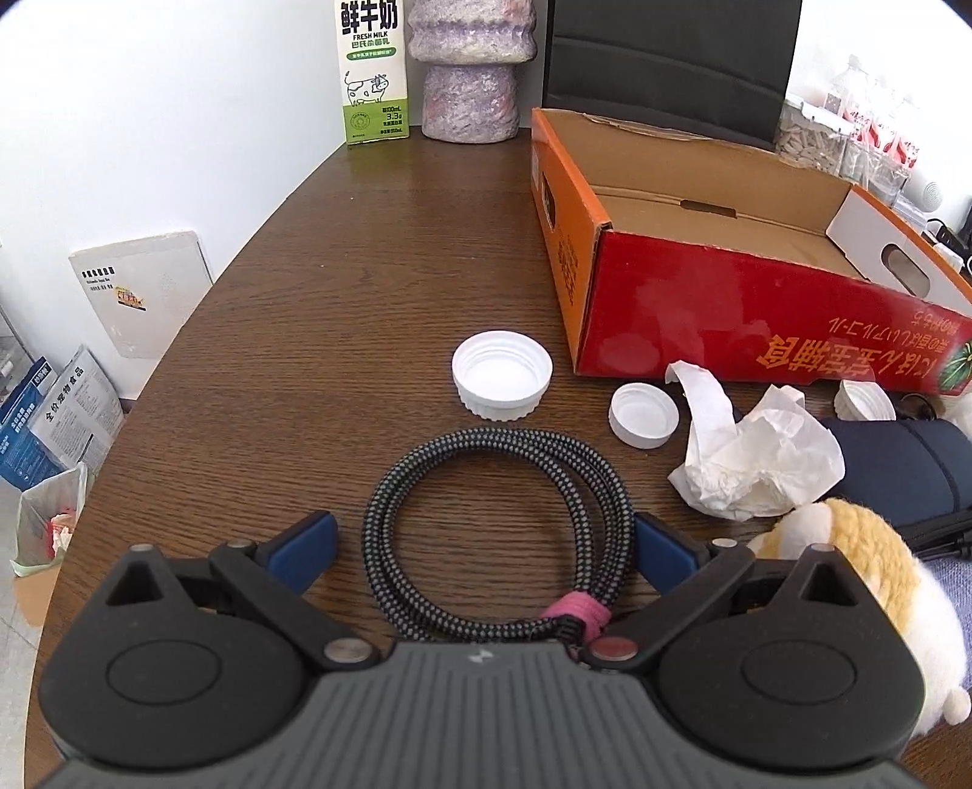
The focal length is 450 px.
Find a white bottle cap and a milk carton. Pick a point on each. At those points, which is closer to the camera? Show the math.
White bottle cap: at (501, 371), depth: about 18.6 cm
Milk carton: at (369, 25), depth: about 33.2 cm
Depths: 18.6 < 33.2
Closer: white bottle cap
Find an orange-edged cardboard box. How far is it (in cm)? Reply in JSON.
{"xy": [744, 264], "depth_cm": 14.2}
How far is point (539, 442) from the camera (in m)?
0.159
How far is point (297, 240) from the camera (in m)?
0.292
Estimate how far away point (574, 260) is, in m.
0.184
